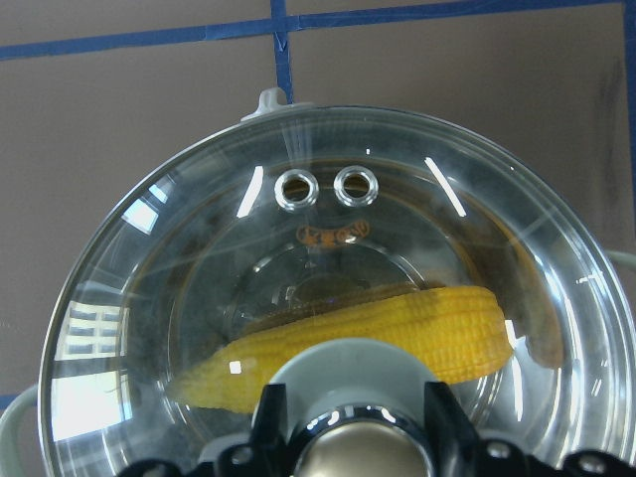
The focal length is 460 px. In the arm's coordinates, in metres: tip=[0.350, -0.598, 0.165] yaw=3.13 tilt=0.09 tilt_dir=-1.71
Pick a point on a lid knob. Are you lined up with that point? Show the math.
Lid knob: pixel (352, 455)
Spot straight below the gripper: (355, 408)
Gap right in the picture ≈ -0.004 m
Gap up in the picture ≈ 0.000 m
Picture right, in the arm's axes = (cos(yaw), sin(yaw)) = (cos(3.13), sin(3.13)) = (-1.000, 0.012)
Picture up, in the arm's axes = (-sin(yaw), cos(yaw)) = (-0.012, -1.000)
Move = gap right × picture right + gap up × picture up = -0.004 × (-1.000, 0.012) + 0.000 × (-0.012, -1.000) = (0.004, 0.000) m
Target = tip + move = (0.350, -0.598) + (0.004, 0.000) = (0.354, -0.598) m
Length of the move = √(0.004² + 0.000²) = 0.004 m
Lined up (within 0.02 m)? 0.004 < 0.02, so yes
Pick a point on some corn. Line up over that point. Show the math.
Corn: pixel (397, 327)
Spot straight below the gripper: (355, 408)
Gap right in the picture ≈ 0.027 m
Gap up in the picture ≈ 0.014 m
Picture right, in the arm's axes = (cos(yaw), sin(yaw)) = (cos(3.13), sin(3.13)) = (-1.000, 0.012)
Picture up, in the arm's axes = (-sin(yaw), cos(yaw)) = (-0.012, -1.000)
Move = gap right × picture right + gap up × picture up = 0.027 × (-1.000, 0.012) + 0.014 × (-0.012, -1.000) = (-0.027, -0.014) m
Target = tip + move = (0.350, -0.598) + (-0.027, -0.014) = (0.323, -0.612) m
Length of the move = √((-0.027)² + (-0.014)²) = 0.030 m
Lined up before moving (within 0.02 m)? 0.030 ≥ 0.02, so no
